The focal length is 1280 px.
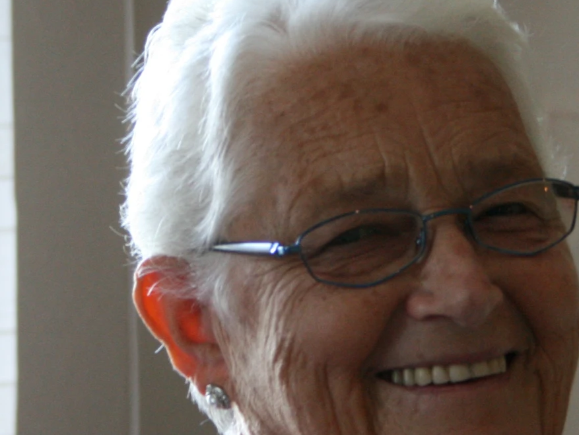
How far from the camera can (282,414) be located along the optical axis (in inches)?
41.1

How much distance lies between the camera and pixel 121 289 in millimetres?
2276

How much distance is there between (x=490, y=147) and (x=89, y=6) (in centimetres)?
126

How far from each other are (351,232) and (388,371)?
4.5 inches

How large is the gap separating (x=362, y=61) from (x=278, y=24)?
82mm

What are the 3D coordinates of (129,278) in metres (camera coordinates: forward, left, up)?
(2.29, 0.28, -0.11)

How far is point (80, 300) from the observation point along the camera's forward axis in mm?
2131

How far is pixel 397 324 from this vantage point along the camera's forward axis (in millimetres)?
1010

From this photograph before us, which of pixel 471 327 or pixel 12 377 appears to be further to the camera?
pixel 12 377

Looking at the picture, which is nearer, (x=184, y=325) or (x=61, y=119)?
(x=184, y=325)

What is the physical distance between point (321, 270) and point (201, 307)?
16cm

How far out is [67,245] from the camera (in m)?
2.09

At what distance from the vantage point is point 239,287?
3.50 ft

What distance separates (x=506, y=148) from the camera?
1.06m

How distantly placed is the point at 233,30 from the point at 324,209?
7.4 inches

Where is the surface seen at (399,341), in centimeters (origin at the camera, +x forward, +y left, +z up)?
(101, -9, -10)

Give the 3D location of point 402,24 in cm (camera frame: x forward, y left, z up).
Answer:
(107, -9, 16)

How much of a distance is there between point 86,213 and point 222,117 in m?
1.11

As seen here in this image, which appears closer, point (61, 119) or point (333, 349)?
point (333, 349)

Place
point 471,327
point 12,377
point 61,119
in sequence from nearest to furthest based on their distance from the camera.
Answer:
point 471,327
point 12,377
point 61,119

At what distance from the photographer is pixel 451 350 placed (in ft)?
3.28

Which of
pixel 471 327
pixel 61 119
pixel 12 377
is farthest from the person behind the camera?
pixel 61 119

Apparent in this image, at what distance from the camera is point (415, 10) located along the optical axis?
108 cm
